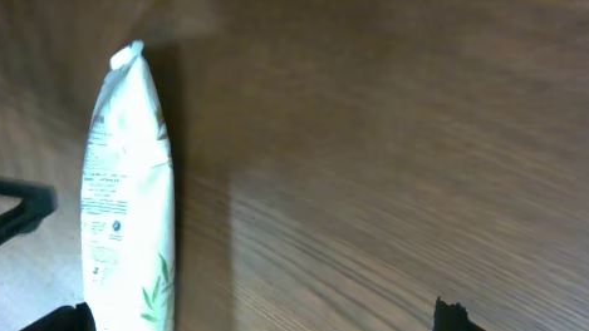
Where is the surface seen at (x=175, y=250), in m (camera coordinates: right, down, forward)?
(-0.073, 0.052, 0.242)

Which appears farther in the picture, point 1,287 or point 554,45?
point 1,287

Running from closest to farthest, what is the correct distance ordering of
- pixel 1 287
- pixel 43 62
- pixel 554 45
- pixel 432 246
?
pixel 554 45, pixel 432 246, pixel 43 62, pixel 1 287

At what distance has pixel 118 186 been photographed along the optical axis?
0.758ft

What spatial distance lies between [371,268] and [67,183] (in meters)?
0.227

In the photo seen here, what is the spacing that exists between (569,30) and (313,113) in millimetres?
105

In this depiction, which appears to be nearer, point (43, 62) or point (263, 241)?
point (263, 241)

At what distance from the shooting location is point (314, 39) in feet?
0.668

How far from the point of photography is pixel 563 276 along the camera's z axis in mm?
170

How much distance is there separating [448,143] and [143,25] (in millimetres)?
187

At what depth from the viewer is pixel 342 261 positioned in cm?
20.7

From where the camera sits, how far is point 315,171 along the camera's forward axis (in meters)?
0.209

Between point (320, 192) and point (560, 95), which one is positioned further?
point (320, 192)

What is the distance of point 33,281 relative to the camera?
317 mm

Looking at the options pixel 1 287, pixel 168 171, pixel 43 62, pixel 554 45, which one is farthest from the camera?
pixel 1 287

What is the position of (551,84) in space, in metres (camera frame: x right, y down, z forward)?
(0.098, -0.031, 0.168)

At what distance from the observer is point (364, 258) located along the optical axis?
0.202 meters

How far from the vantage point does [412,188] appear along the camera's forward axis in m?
0.191

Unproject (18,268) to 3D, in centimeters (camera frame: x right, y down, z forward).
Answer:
(-23.8, 8.9, 32.4)

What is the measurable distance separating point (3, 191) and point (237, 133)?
0.436 feet

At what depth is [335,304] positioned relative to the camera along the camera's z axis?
210 mm

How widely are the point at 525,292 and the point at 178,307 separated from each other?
0.624 ft

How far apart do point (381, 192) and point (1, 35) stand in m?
0.317
